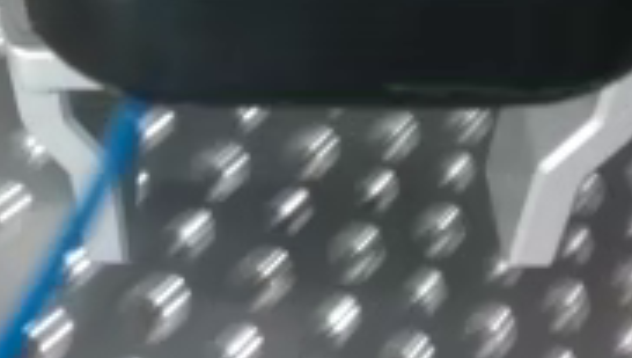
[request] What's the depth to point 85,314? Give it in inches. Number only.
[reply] 6.0
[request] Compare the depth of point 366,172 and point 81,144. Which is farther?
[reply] point 366,172
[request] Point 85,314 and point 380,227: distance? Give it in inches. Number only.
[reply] 2.3
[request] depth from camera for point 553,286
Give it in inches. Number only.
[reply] 8.0
